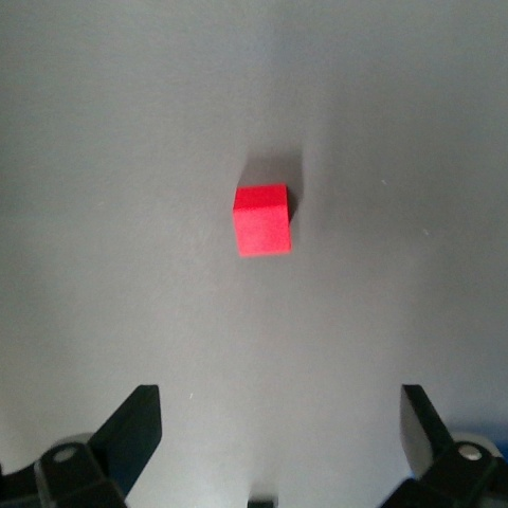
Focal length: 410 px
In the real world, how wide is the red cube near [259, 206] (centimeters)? 3.5 cm, roughly.
